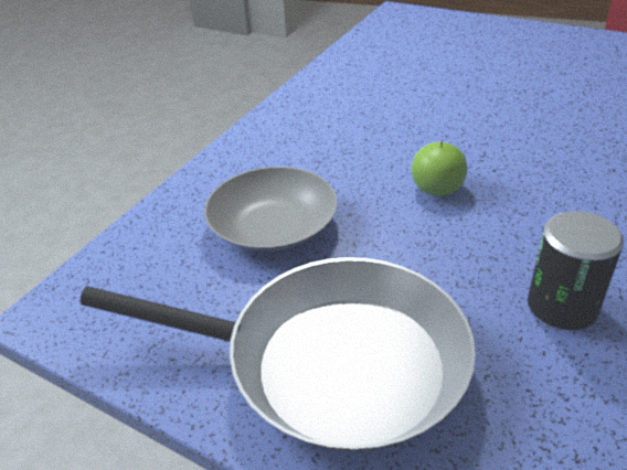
Q: distance from the bowl at pixel (271, 207) to the can at pixel (574, 269)? Reply in plain English.
A: The distance of the bowl at pixel (271, 207) from the can at pixel (574, 269) is about 15.9 inches.
Q: distance from point (558, 123) to the pan at pixel (337, 350)? Reply in plain English.
A: The distance of point (558, 123) from the pan at pixel (337, 350) is about 22.7 inches.
Q: distance from point (251, 390) to point (376, 366)? Reply in plain English.
A: The distance of point (251, 390) from point (376, 366) is about 5.3 inches.
Q: distance from point (200, 323) to point (553, 226)? Reply in plain English.
A: The distance of point (200, 323) from point (553, 226) is about 14.7 inches.
